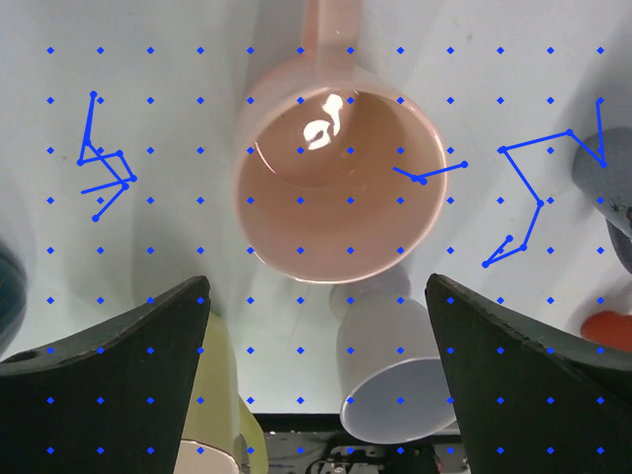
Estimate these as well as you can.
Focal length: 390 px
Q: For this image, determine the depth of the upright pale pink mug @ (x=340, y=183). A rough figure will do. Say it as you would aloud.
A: twenty-four centimetres
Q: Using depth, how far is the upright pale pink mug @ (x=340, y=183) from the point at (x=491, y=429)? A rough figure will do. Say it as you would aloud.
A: seventeen centimetres
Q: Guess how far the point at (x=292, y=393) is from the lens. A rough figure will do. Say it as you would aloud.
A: thirty-six centimetres
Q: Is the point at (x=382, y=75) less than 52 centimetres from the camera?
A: yes
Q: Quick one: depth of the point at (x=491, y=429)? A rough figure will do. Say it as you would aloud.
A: ten centimetres
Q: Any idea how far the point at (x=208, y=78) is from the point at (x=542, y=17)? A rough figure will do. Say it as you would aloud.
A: nineteen centimetres
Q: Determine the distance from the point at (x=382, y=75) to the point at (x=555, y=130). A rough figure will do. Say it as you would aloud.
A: thirteen centimetres
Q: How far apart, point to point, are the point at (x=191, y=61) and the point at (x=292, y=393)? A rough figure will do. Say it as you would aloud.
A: twenty-nine centimetres
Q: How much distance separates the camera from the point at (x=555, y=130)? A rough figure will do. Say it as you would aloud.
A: twenty-five centimetres
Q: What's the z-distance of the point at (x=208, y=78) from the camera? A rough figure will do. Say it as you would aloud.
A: twenty centimetres
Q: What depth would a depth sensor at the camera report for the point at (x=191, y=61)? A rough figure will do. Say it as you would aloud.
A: twenty centimetres
